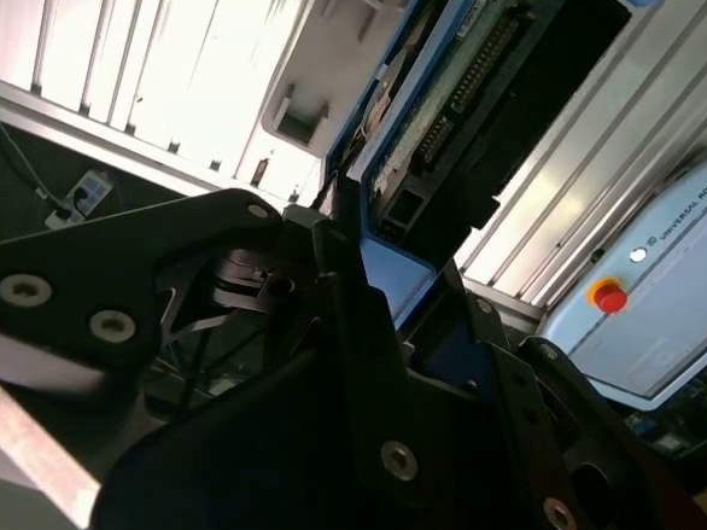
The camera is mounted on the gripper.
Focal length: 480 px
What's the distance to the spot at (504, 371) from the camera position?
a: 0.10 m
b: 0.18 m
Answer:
a
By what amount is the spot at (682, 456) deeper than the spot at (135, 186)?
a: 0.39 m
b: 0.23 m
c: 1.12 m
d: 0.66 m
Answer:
d
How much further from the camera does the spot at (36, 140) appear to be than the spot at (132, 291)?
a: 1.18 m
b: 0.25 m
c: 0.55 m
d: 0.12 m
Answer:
a
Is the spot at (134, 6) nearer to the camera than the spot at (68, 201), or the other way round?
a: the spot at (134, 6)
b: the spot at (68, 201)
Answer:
a
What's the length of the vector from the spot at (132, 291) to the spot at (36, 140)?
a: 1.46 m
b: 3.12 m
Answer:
a
